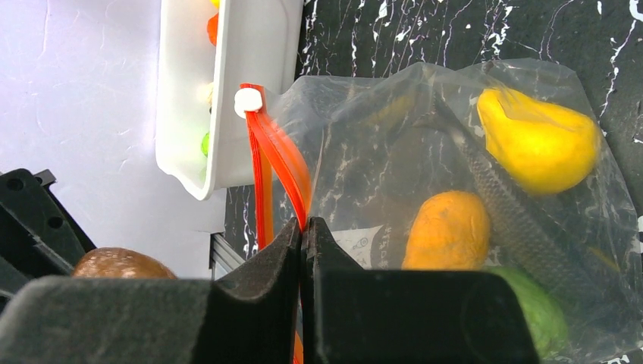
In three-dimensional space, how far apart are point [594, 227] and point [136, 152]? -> 75.2 cm
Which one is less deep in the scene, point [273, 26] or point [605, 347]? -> Point [605, 347]
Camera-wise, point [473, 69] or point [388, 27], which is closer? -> Point [473, 69]
